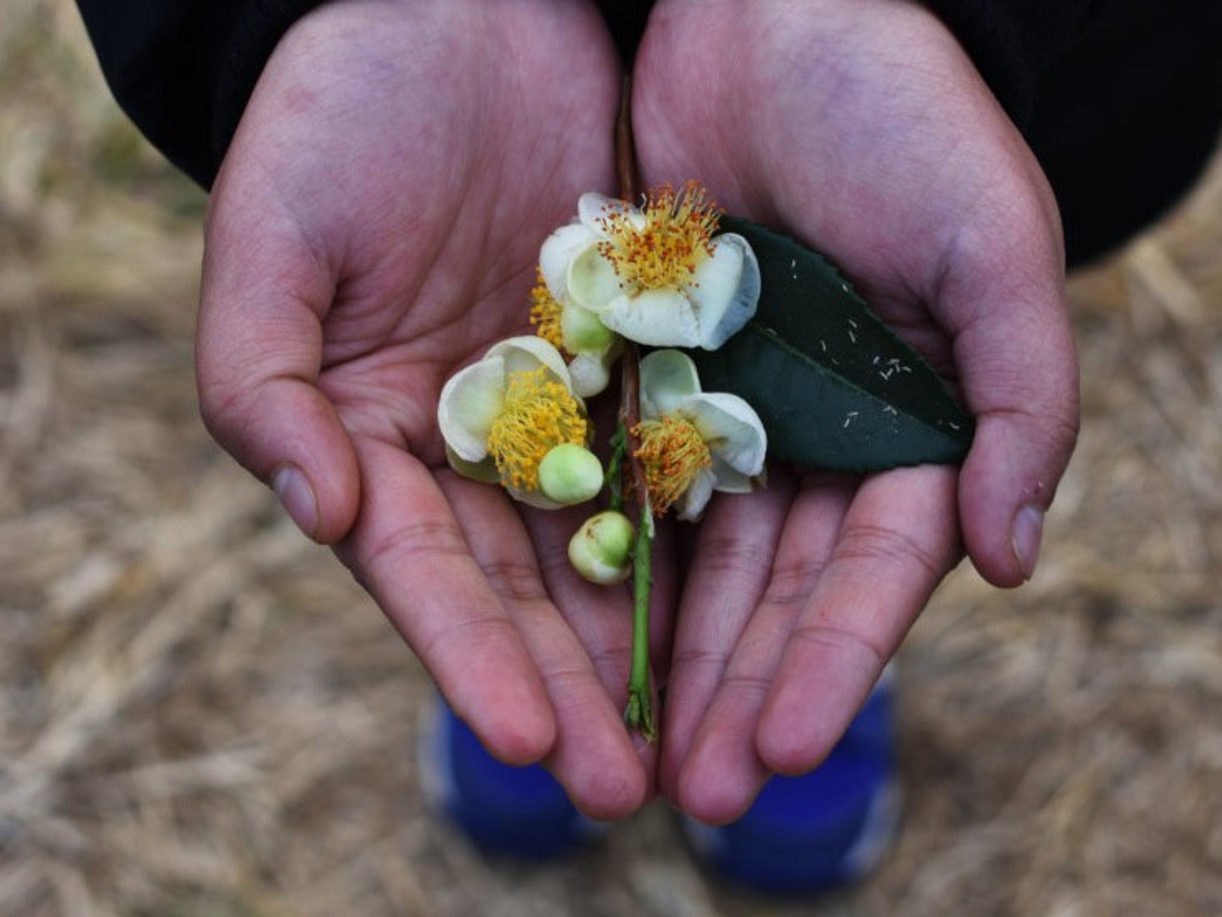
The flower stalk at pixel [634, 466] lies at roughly 0.46 m from the camera.
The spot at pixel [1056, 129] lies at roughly 0.51 m from the camera.
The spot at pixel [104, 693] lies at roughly 0.65 m from the camera.
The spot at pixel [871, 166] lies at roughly 0.46 m from the camera.
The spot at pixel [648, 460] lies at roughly 0.45 m from the camera.
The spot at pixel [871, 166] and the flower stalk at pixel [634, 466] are 0.07 m apart.
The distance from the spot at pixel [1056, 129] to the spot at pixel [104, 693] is 0.30 m.
